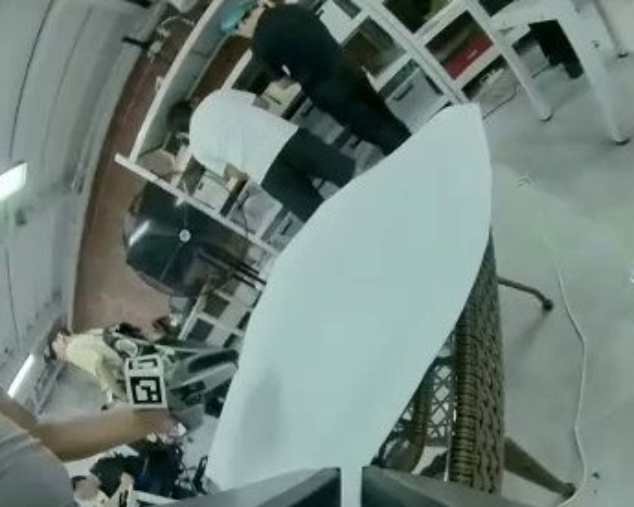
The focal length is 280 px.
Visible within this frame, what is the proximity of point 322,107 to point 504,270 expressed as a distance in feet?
4.679

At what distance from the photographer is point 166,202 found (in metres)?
2.461

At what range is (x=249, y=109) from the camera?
1579mm

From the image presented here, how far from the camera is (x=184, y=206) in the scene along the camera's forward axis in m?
2.442

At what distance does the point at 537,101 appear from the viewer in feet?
3.763

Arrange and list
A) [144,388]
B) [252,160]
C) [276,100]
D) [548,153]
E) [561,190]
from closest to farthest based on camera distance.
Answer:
[144,388], [561,190], [548,153], [252,160], [276,100]

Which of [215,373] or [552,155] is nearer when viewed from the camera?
[215,373]

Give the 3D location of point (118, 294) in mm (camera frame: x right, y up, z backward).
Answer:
(-2873, -443, -3630)

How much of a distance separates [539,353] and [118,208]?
3.959 meters

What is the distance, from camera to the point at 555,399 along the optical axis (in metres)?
0.501

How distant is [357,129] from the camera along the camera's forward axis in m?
1.779

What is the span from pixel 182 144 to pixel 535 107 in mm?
2521

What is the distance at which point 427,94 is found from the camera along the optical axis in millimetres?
1992

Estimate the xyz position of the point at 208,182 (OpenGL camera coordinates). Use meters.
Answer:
(-0.905, 0.616, -2.365)

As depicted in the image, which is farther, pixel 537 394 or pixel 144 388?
pixel 537 394

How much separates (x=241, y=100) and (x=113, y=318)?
13.034ft

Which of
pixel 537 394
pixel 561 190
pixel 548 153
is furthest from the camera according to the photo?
pixel 548 153

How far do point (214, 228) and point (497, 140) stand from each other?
2.289 m

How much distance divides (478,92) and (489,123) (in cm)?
62.4

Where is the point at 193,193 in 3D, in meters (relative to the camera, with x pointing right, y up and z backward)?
(-1.059, 0.545, -2.417)

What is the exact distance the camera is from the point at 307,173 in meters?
1.704

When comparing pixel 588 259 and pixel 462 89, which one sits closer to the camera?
pixel 588 259

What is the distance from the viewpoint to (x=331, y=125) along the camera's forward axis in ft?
6.871
